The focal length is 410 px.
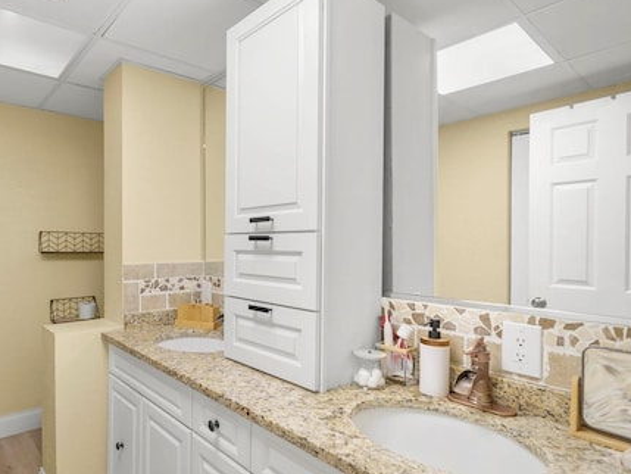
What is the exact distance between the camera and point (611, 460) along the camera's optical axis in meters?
0.98

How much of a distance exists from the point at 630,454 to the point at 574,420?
0.14m

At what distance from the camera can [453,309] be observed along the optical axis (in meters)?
1.36

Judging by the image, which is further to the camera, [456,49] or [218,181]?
[218,181]

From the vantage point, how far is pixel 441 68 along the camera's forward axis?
4.83ft

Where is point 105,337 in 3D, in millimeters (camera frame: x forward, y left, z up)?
(1995, 1096, -522)

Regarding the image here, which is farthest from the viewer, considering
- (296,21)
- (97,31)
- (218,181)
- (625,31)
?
(218,181)

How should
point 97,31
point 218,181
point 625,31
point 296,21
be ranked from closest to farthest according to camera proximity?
point 625,31 → point 296,21 → point 97,31 → point 218,181

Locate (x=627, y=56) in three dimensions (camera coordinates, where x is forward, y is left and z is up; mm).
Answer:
(1125, -736, 433)

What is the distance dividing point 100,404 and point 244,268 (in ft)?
3.93

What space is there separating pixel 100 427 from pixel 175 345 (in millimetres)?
583

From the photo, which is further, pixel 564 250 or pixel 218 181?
pixel 218 181

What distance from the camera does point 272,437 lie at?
1.09 meters

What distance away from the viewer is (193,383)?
1317 millimetres

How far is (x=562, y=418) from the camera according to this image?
1.16m

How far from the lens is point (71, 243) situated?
2852mm

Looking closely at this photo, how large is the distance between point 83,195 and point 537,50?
9.69 feet

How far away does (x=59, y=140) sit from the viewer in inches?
112

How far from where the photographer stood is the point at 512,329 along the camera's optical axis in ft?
4.09

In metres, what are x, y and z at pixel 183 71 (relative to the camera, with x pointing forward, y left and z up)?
(2.30, 0.77, 0.95)

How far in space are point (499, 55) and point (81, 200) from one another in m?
2.85

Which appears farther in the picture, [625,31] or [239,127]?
[239,127]

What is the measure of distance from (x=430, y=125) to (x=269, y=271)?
2.42ft
